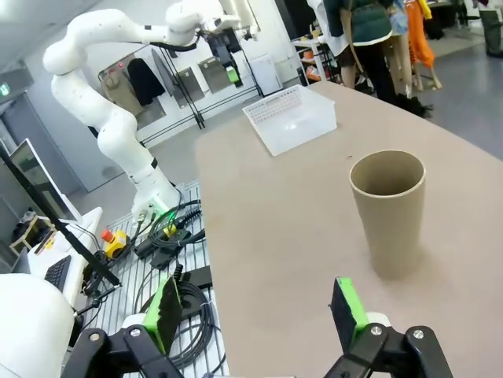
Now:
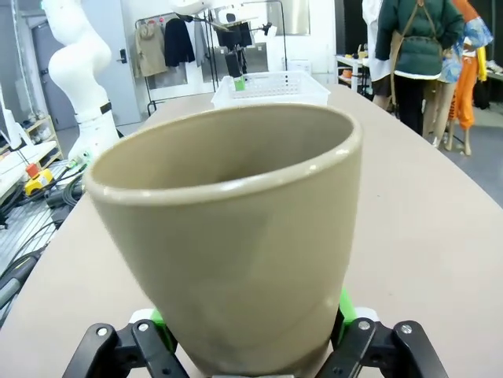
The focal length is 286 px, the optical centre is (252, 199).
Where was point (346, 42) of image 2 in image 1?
[295, 24]
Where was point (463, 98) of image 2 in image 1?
[418, 41]
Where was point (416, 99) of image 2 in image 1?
[379, 60]
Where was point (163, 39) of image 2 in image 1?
[129, 83]
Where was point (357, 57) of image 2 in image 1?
[311, 37]
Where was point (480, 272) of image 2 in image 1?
[461, 180]
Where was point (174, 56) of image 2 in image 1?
[146, 94]
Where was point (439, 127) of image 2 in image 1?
[406, 74]
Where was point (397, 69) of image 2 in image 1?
[355, 41]
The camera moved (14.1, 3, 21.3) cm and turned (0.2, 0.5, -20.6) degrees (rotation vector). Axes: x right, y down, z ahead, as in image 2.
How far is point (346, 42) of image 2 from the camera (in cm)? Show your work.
Match in image 1: (295, 24)
Lens distortion: too large to triangulate
Estimated depth ~ 345.2 cm
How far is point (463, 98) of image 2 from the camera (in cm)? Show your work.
Match in image 1: (418, 41)
Lens distortion: too large to triangulate
Estimated depth ~ 194.1 cm
